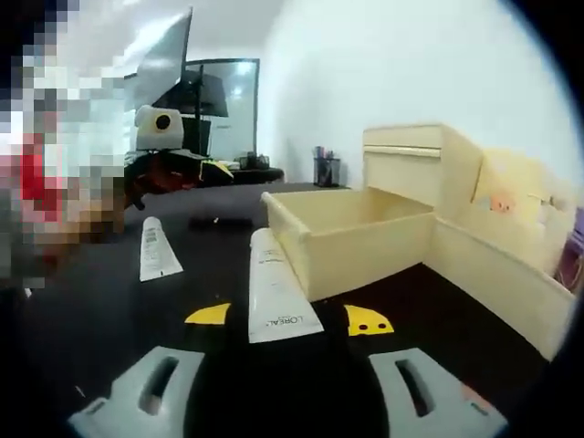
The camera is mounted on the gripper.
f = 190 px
> Find the real distance, not the image one, between the point at (376, 304) and the point at (250, 187). No need to be exact. Tell me briefly.
roughly 54 centimeters
> Which has the lower depth value, the point at (376, 304) or the point at (332, 188)? Tell me briefly.
Going with the point at (376, 304).
> Any idea how far the point at (332, 188) is from the point at (144, 115)? No need to be exact. Tell me briefly.
About 54 centimeters.
> camera to the point at (250, 187) distance pls
No need to be exact. Tell me briefly.
It's roughly 60 centimeters from the lens.
> How distant is the point at (269, 73) from the point at (256, 136)? No need to be exact. Tell me briefly.
It comes to 91 centimeters.
> Find the depth of the point at (364, 291). No need to be exact. Tell me briefly.
Roughly 14 centimeters.
